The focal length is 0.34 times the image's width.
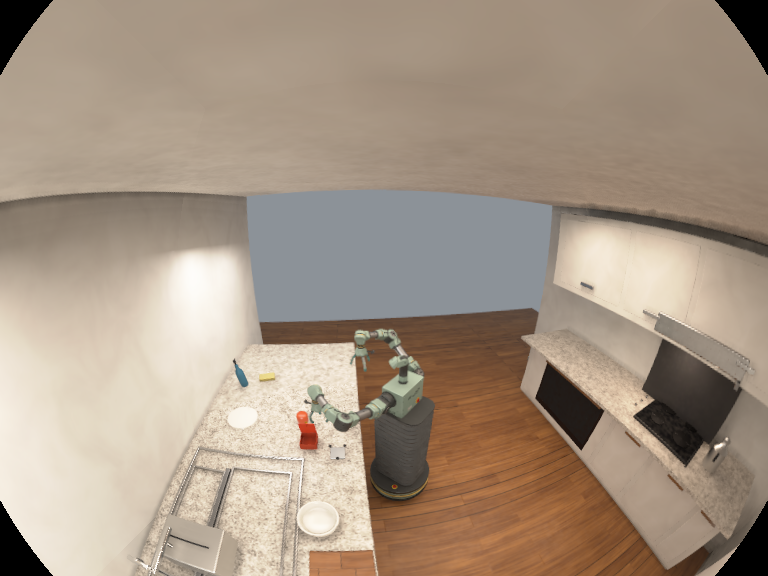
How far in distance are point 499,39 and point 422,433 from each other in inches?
78.94

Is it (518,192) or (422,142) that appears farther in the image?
(518,192)

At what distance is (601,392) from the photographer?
6.040 feet

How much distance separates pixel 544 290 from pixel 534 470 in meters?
2.806

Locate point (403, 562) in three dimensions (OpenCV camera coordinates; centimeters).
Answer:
(15.3, 215.8, 126.8)

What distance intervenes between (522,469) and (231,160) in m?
3.438

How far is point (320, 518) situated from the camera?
102.0 cm

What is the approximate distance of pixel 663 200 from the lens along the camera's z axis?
85.4 cm

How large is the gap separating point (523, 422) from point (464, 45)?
3639 mm

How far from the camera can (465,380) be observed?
12.253ft

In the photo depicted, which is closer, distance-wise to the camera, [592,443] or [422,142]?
[422,142]

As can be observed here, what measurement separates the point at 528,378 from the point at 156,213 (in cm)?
442.3

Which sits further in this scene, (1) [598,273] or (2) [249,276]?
(2) [249,276]

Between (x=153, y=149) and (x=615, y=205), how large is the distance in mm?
3123

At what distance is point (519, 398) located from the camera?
10.512 feet

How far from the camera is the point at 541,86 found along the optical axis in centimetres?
30.6

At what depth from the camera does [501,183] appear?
1.761 m

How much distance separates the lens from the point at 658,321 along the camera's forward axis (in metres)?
1.363

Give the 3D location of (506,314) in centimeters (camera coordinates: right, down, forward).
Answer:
(310.0, 67.1, 618.4)

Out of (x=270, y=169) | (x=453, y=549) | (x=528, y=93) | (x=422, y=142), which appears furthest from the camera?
(x=453, y=549)

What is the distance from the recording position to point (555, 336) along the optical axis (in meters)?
3.049

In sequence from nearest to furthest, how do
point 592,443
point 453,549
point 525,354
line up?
point 453,549
point 592,443
point 525,354

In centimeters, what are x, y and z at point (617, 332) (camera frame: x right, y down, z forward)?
(284.9, 54.3, 230.7)
